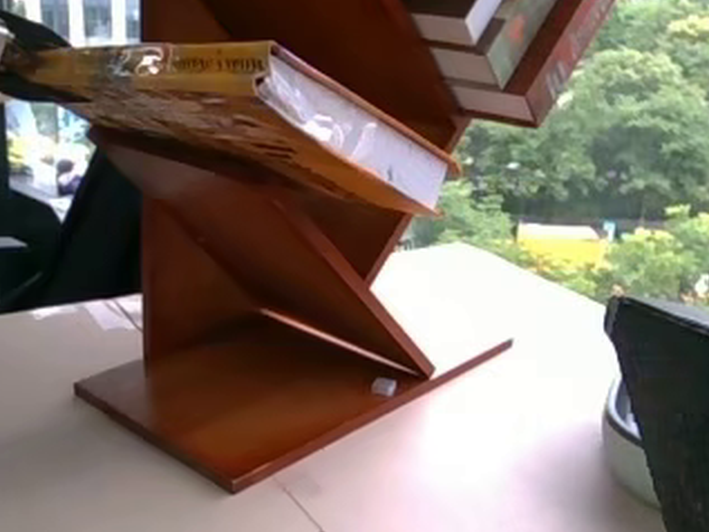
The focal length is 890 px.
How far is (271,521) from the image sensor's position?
443 mm

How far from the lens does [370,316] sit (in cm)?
54.8

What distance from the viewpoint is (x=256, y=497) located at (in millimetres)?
463

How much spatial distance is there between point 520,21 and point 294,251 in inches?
6.77

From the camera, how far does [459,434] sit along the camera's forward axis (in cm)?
53.7

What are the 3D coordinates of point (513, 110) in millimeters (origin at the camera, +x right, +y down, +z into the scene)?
(83, -83, 487)

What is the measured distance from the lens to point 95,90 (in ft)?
1.32

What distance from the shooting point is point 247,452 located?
0.49 meters

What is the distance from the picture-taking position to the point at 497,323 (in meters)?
0.69

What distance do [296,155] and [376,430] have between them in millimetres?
201

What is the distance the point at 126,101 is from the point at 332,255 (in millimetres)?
155

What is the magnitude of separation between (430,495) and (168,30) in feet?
1.02

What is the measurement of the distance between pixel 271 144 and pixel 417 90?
143mm

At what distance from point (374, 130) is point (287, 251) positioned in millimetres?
140

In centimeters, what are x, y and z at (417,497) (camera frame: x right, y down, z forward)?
(3.1, 12.0, 47.4)

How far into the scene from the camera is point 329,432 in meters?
0.51

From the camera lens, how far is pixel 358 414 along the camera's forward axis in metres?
0.53

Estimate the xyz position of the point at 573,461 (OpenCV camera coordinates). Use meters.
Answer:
(0.119, 0.108, 0.519)
